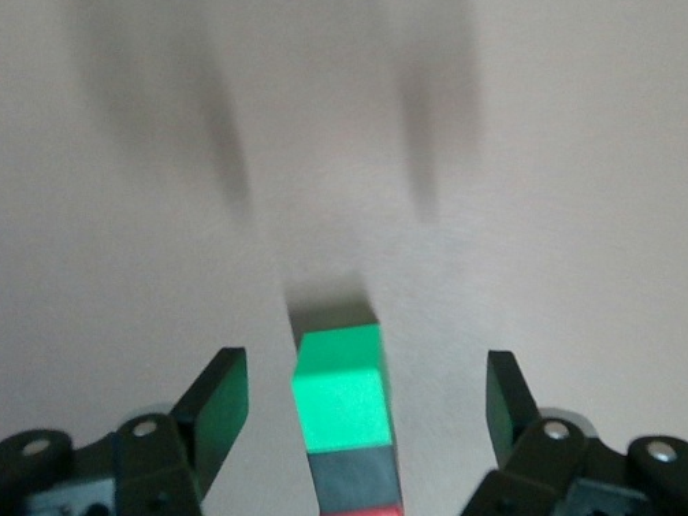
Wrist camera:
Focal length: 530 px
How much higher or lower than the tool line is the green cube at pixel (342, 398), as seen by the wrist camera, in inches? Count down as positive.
0.3
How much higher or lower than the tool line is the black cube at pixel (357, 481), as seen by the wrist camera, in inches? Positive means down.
1.6
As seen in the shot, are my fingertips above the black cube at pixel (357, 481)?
yes
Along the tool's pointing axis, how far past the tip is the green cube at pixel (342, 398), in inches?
0.6
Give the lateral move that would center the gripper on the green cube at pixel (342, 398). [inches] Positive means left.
0.4
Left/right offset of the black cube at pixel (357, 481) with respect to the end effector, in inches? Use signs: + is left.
0.2
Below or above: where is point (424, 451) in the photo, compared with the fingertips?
below
